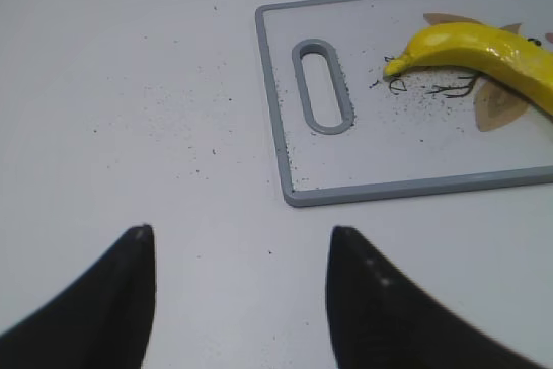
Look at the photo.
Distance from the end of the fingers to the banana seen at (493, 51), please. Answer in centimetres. Distance from the claw tips to the banana seen at (493, 51) is estimated at 36.1 centimetres.
